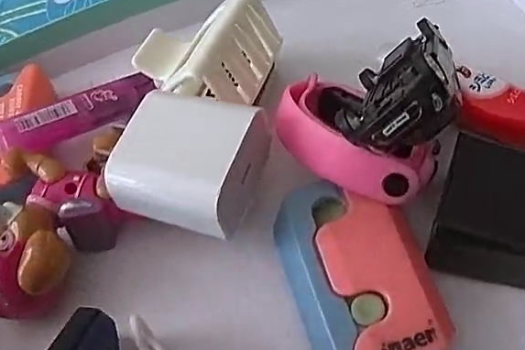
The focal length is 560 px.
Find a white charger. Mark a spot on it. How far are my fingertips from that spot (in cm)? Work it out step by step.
Where the fingertips would meet: pixel (323, 317), depth ≈ 12.9 cm
White charger: pixel (186, 162), depth ≈ 17.0 cm
Ahead = object depth - fingertip depth = 17.0 - 12.9 = 4.1 cm
Right of the fingertips ≈ -4.2 cm
Down from the fingertips ≈ -3.6 cm
Distance = √(ahead² + right² + down²) = √(4.1² + (-4.2)² + (-3.6)²) = 6.9 cm
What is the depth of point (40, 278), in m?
0.165
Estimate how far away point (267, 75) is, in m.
0.235
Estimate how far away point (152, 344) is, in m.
0.157
